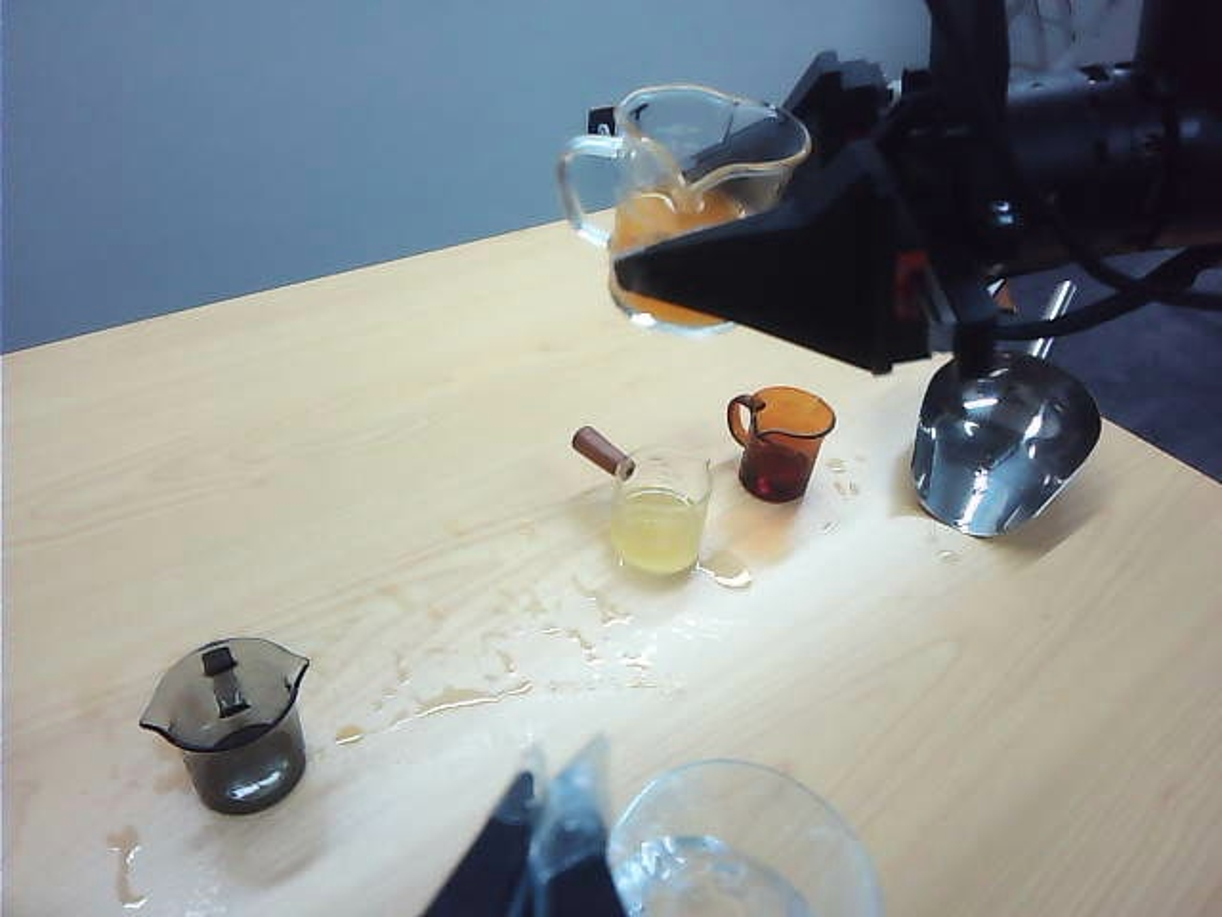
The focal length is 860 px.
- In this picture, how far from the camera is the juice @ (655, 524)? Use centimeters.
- 53.5 centimeters
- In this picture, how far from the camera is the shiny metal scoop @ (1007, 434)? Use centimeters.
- 63.6 centimeters
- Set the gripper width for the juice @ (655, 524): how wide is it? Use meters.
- 0.057 meters
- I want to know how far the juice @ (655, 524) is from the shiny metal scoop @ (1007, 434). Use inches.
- 11.2 inches
